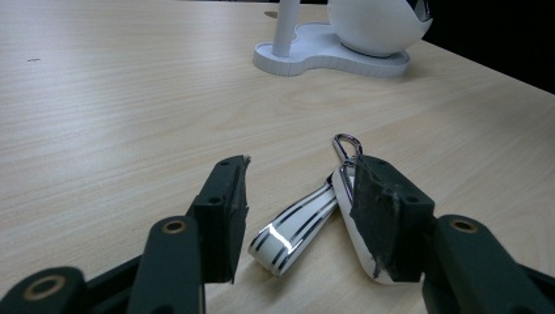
Which is more close to camera, pixel (x=392, y=295) or pixel (x=412, y=83)?
A. pixel (x=412, y=83) B. pixel (x=392, y=295)
-> B.
When you look at this picture and think about how far things are from the camera, which would you say is nearer, pixel (x=49, y=73) or pixel (x=507, y=149)?
A. pixel (x=507, y=149) B. pixel (x=49, y=73)
-> B.
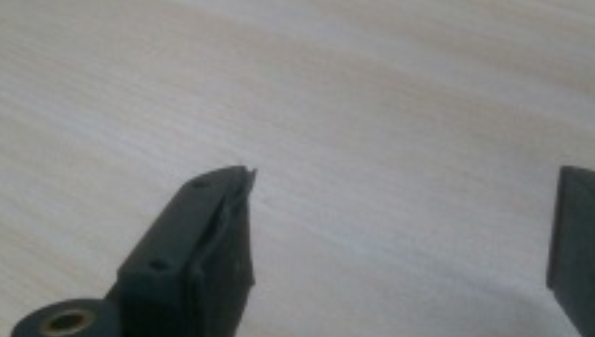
Which is more close to camera, pixel (x=463, y=262) or pixel (x=300, y=9)?
A. pixel (x=300, y=9) B. pixel (x=463, y=262)
-> B.
When you look at this picture and think about how far things are from the camera, which would you say is nearer, pixel (x=577, y=61) or pixel (x=207, y=273)?
A. pixel (x=577, y=61) B. pixel (x=207, y=273)
-> B.
